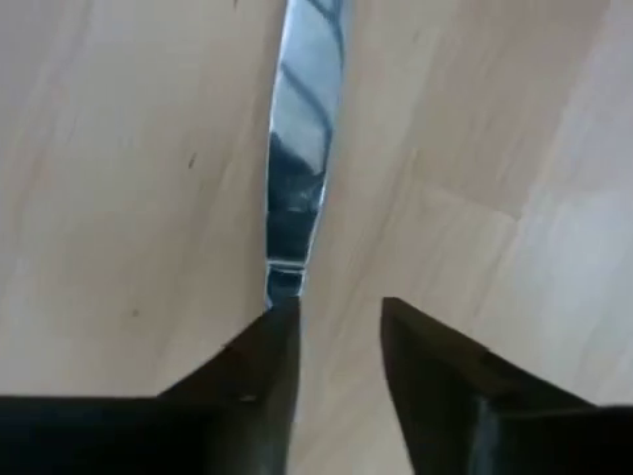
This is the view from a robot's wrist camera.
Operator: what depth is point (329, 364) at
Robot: That's 138 millimeters.
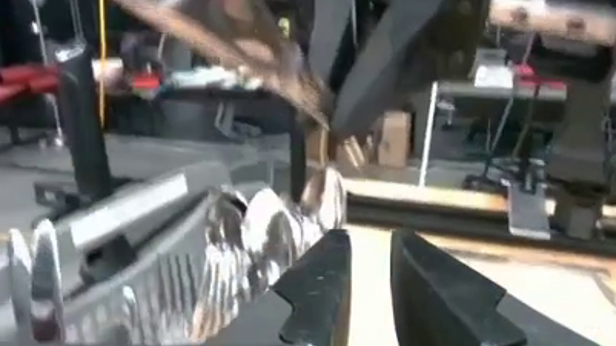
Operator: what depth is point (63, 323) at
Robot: That's 272 millimeters.
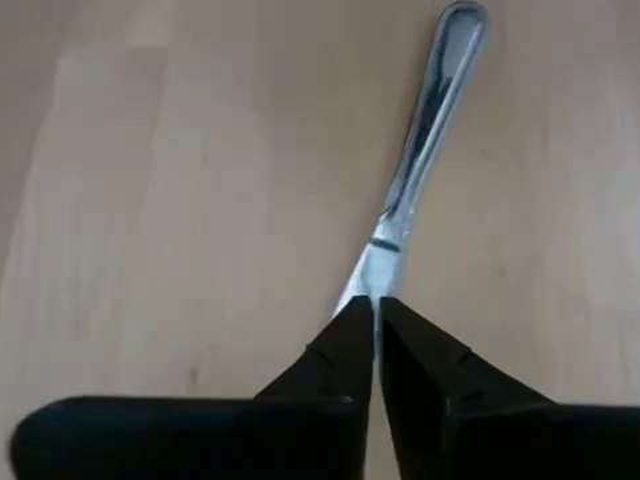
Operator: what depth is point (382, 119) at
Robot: That's 168 millimeters.
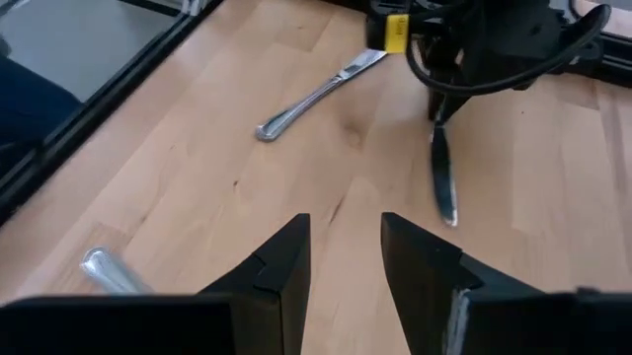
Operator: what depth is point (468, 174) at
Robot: That's 293 millimeters.
